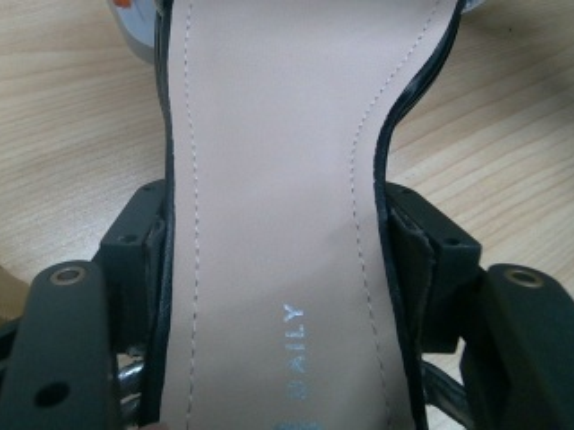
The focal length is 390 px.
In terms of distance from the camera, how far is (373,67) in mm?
97

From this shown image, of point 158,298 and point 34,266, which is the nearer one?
point 158,298

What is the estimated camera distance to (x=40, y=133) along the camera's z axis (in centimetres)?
15.8

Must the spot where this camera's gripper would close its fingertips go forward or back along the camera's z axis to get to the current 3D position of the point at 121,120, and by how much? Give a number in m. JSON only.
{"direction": "forward", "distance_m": 0.061}

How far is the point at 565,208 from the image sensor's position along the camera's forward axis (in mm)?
219

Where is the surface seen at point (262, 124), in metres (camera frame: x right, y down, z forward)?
(-0.006, -0.021, 0.089)

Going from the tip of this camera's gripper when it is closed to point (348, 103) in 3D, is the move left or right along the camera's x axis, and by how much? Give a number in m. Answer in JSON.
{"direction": "right", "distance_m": 0.020}

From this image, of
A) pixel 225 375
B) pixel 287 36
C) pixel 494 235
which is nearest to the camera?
pixel 225 375

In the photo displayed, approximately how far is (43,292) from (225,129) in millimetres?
50

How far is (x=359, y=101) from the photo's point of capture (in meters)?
0.094

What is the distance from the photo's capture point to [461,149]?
0.213m

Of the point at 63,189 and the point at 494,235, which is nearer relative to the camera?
the point at 63,189

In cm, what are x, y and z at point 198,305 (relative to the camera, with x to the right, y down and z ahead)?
(-1.8, 1.8, 7.8)

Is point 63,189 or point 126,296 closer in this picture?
point 126,296

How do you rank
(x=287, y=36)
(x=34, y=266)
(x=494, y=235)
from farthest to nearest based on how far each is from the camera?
(x=494, y=235), (x=34, y=266), (x=287, y=36)

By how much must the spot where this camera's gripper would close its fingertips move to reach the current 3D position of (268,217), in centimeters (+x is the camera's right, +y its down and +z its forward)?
(0.2, 0.5, -2.2)

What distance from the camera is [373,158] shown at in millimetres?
91

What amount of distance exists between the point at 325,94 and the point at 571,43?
24.7 cm

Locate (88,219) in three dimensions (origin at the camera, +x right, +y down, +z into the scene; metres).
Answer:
(-0.082, 0.002, 0.154)

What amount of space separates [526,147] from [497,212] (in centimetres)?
4.6

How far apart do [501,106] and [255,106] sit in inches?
7.54

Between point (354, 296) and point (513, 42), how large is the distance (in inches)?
9.37

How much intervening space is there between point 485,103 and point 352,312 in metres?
0.193

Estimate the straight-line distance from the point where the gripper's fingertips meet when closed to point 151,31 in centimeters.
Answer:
11.9

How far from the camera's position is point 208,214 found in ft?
0.278

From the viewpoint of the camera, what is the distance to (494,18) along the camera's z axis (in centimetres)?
24.9

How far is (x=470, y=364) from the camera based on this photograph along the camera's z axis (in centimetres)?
7.5
